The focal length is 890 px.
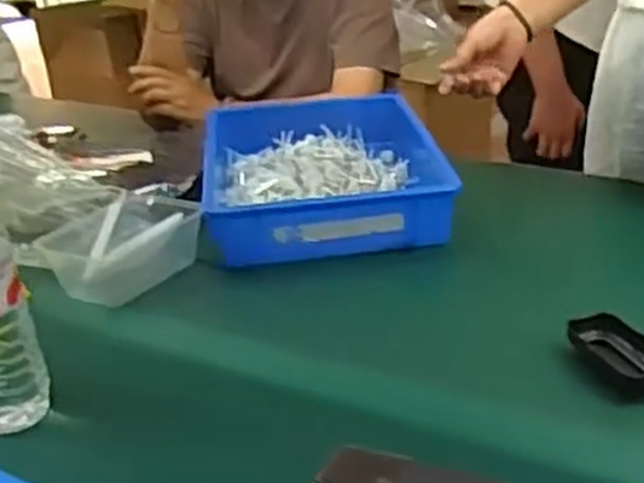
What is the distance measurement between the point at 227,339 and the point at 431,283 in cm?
25.4

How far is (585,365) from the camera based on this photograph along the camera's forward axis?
0.763 m

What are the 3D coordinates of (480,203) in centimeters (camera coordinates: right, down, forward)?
(21.0, -4.9, 116.1)

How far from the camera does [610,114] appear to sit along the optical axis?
1158 millimetres

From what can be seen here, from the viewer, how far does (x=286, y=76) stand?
1.587 m

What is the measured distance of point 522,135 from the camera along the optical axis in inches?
67.31

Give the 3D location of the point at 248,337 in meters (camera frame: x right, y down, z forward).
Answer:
(-0.078, 0.107, 0.989)

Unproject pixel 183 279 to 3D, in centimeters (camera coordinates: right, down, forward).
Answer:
(-16.0, 4.7, 107.3)

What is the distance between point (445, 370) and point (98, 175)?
20.04 inches

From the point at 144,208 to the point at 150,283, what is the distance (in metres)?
0.150

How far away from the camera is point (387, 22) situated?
154.7 cm

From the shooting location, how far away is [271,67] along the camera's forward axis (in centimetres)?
160.3

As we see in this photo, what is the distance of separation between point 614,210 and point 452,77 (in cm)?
31.3

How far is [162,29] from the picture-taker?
146.6 cm

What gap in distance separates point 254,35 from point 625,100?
2.384 feet

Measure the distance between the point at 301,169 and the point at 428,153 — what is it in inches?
6.60

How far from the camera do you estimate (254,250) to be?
3.382 feet

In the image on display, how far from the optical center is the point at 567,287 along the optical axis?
1.007 metres
